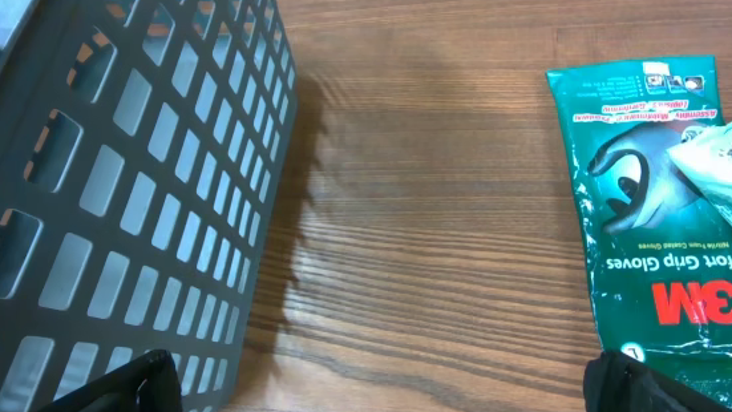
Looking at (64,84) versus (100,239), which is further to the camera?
(100,239)

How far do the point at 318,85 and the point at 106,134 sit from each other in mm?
296

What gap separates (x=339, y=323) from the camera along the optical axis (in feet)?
1.144

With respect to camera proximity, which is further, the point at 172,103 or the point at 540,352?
the point at 540,352

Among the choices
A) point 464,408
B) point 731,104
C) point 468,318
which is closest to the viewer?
point 464,408

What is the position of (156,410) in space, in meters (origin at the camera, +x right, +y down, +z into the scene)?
(-0.043, 0.042, 0.088)

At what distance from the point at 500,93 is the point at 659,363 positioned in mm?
259

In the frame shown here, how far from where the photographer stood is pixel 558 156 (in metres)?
0.368

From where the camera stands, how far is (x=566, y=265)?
1.084ft

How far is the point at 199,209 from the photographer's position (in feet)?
0.816

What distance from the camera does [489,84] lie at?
41.0cm

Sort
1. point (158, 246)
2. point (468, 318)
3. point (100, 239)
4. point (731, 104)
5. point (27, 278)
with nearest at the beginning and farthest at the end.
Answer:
point (27, 278) → point (100, 239) → point (158, 246) → point (468, 318) → point (731, 104)

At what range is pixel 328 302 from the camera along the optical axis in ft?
1.171

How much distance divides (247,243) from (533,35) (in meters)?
0.337

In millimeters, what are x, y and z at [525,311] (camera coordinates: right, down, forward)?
(123, 82, 323)

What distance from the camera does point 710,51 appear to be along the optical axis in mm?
380

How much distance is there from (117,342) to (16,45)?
0.120 meters

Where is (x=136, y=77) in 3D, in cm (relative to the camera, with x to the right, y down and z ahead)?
(-9.6, -5.4, 18.7)

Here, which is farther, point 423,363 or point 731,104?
point 731,104

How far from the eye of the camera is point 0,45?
0.427 ft

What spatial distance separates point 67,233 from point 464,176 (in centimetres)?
29.4

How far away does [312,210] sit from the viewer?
1.290 feet

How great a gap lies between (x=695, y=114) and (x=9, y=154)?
0.440 meters
